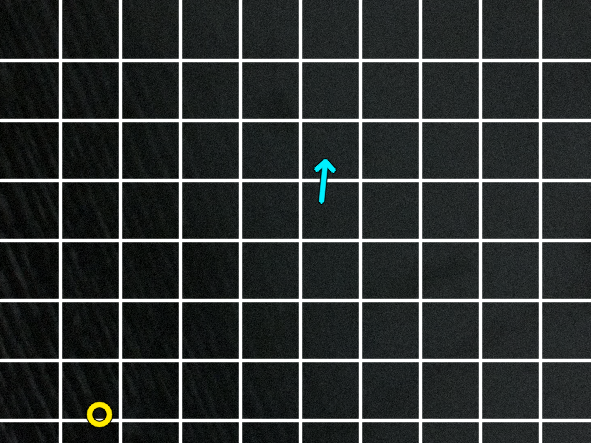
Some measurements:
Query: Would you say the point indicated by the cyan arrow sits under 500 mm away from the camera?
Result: Yes.
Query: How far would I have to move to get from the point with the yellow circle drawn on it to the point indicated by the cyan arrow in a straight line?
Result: Approximately 115 mm.
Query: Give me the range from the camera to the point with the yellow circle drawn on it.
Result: Approximately 300 mm.
